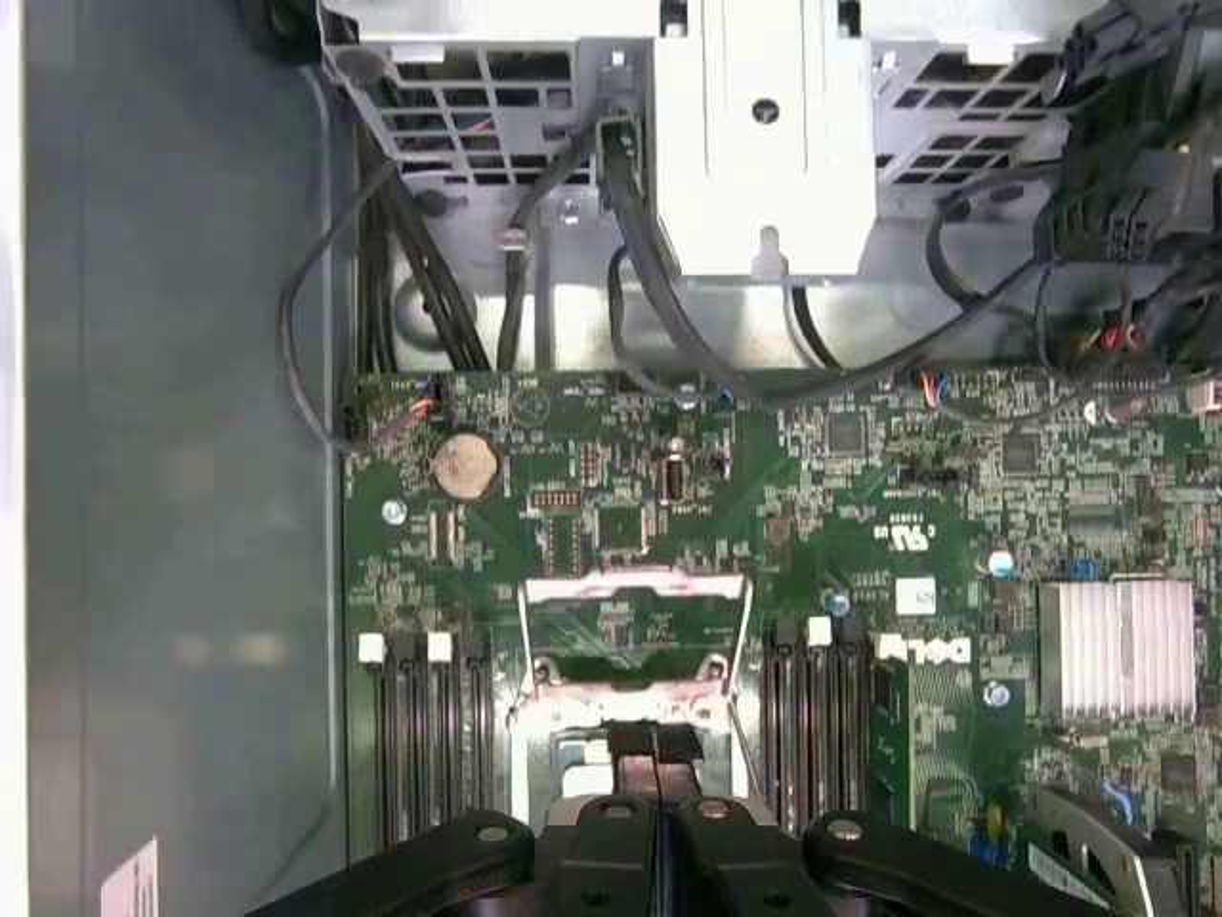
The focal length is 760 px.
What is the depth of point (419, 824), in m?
0.242
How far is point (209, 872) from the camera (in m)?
0.161
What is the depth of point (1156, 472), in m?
0.252
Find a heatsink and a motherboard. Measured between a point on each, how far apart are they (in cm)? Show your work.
Heatsink: pixel (1117, 660), depth ≈ 24.1 cm
Motherboard: pixel (913, 616), depth ≈ 24.9 cm
Offset in the image plane ≈ 6.5 cm
Depth offset = 24.9 − 24.1 = 0.8 cm
Straight-line distance = √(offset in the image plane² + depth offset²) = √(6.5² + 0.8²) = 6.5 cm
